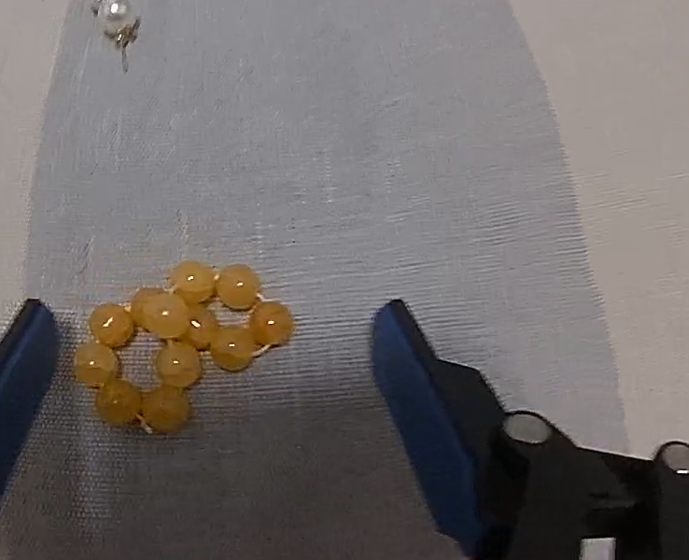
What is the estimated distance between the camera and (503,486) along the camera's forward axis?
7.7cm

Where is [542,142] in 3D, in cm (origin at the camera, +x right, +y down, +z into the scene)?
(6.0, -3.8, 16.0)

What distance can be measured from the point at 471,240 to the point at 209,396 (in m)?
0.074

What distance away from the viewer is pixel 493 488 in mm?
77

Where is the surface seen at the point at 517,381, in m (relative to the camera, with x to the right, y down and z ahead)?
(0.043, 0.026, 0.136)

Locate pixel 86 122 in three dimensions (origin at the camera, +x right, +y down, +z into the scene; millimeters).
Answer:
(-69, -41, 138)

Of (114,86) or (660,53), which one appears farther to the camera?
(660,53)

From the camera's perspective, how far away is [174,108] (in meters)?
0.144

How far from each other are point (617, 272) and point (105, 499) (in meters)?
0.141

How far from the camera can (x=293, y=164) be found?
0.474 feet

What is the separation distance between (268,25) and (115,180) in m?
0.068

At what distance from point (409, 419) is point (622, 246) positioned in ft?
0.296

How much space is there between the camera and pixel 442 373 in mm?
98

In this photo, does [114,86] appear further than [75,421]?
Yes

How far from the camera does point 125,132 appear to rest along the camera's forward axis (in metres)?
0.139

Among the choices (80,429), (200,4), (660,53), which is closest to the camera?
(80,429)

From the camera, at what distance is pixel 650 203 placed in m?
0.159

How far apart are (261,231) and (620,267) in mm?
100

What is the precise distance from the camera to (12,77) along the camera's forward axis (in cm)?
13.9

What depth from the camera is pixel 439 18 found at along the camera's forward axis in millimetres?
171

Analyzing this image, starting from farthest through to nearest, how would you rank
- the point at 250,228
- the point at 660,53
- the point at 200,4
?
the point at 660,53
the point at 200,4
the point at 250,228

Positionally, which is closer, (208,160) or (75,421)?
(75,421)

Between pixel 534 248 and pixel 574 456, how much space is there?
0.078m
